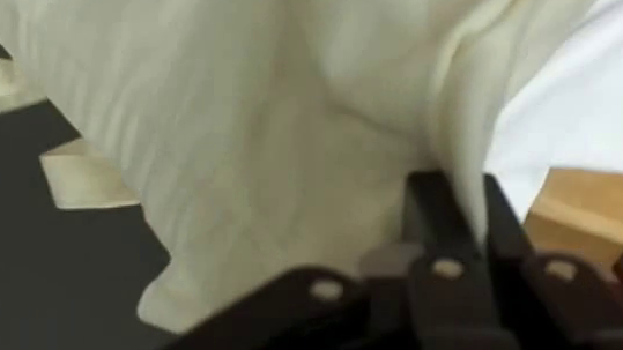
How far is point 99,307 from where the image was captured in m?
1.52

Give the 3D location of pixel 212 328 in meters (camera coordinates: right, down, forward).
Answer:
(-0.013, 0.020, 0.110)

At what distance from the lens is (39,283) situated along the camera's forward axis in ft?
4.84

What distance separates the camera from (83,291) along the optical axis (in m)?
1.49

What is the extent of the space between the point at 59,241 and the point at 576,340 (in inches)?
55.06

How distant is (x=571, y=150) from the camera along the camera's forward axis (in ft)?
1.99

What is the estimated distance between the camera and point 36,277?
1.47 m

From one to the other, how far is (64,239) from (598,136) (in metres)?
1.03

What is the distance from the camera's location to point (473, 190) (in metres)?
0.15

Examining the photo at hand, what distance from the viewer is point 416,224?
15.1cm

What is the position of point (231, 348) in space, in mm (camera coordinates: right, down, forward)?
(-10, 21, 105)

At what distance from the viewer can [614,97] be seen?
59.1 cm

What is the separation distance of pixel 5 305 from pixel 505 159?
1150 mm

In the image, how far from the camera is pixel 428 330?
0.10 metres

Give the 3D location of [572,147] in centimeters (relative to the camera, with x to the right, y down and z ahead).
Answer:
(18.6, -2.0, 60.5)
